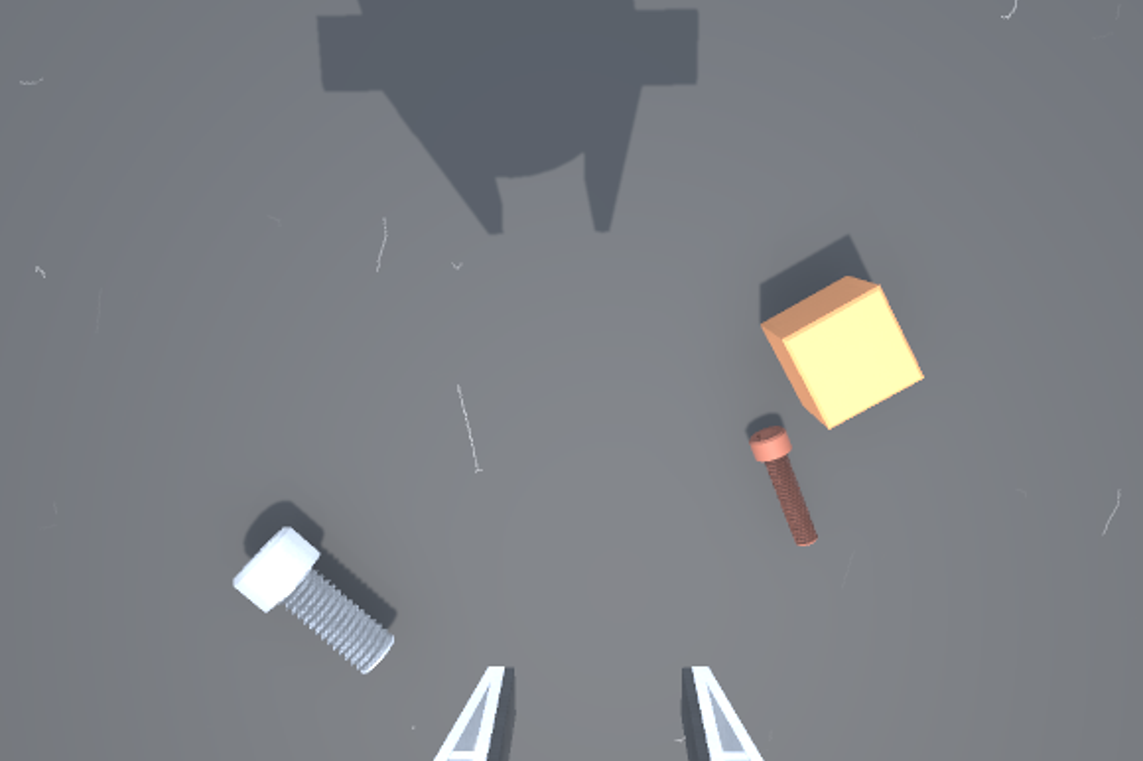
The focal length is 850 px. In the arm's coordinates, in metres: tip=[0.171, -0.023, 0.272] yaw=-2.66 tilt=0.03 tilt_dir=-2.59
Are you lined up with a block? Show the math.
Block: pixel (842, 349)
Going straight down, the gripper lands at: (582, 426)
Gap right in the picture ≈ 0.093 m
Gap up in the picture ≈ 0.037 m
Picture right, in the arm's axes = (cos(yaw), sin(yaw)) = (cos(-2.66), sin(-2.66)) = (-0.886, -0.463)
Picture up, in the arm's axes = (-sin(yaw), cos(yaw)) = (0.463, -0.886)
Move = gap right × picture right + gap up × picture up = 0.093 × (-0.886, -0.463) + 0.037 × (0.463, -0.886) = (-0.065, -0.076) m
New position = tip + move = (0.171, -0.023) + (-0.065, -0.076) = (0.106, -0.099) m
Distance to move = √((-0.065)² + (-0.076)²) = 0.100 m
Lined up (within 0.02 m)? 0.100 ≥ 0.02, so no
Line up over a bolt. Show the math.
Bolt: pixel (785, 482)
Going straight down, the gripper lands at: (582, 426)
Gap right in the picture ≈ 0.081 m
Gap up in the picture ≈ -0.021 m
Picture right, in the arm's axes = (cos(yaw), sin(yaw)) = (cos(-2.66), sin(-2.66)) = (-0.886, -0.463)
Picture up, in the arm's axes = (-sin(yaw), cos(yaw)) = (0.463, -0.886)
Move = gap right × picture right + gap up × picture up = 0.081 × (-0.886, -0.463) + (-0.021) × (0.463, -0.886) = (-0.081, -0.019) m
New position = tip + move = (0.171, -0.023) + (-0.081, -0.019) = (0.090, -0.042) m
Distance to move = √((-0.081)² + (-0.019)²) = 0.083 m
Lined up before the move (within 0.02 m)? 0.083 ≥ 0.02, so no
